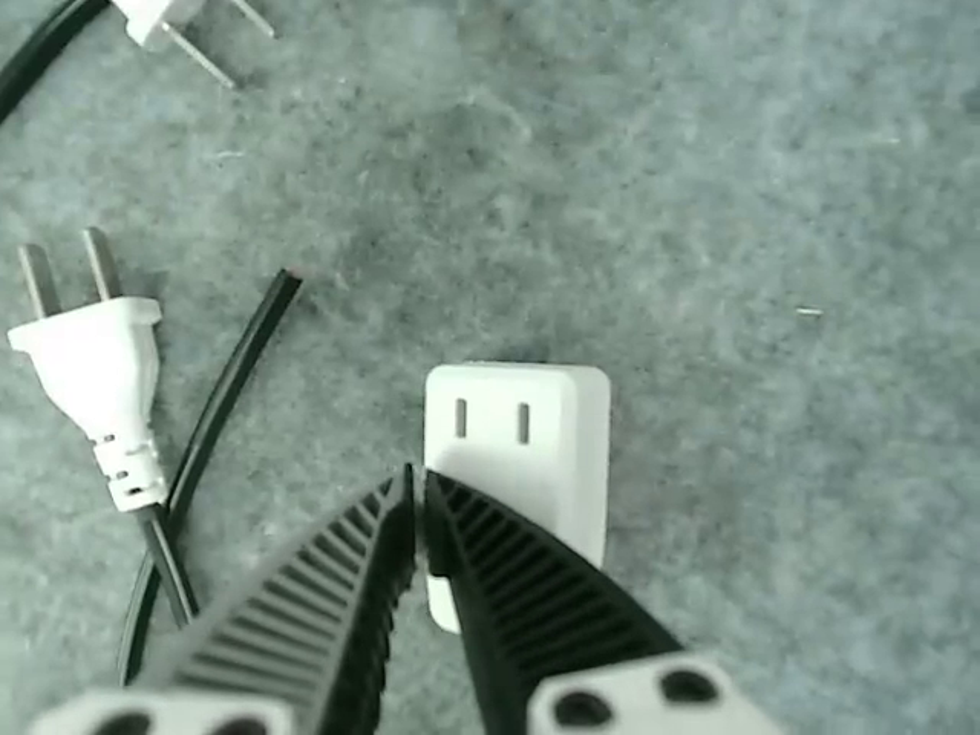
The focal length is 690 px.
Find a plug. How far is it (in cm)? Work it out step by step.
Location: (94, 352)
Opposite edges: (53, 401), (152, 336)
Size in pixels = sqrt((152 - 53)**2 + (401 - 336)**2) = 118 px
Physical size ~ 2.2 cm
Depth = focal length * physical size / size in pixels = 690 * 2.2 / 118 = 12.9 cm
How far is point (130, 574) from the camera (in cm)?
13.9
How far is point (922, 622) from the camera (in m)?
0.146
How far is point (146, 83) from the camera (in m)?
0.129
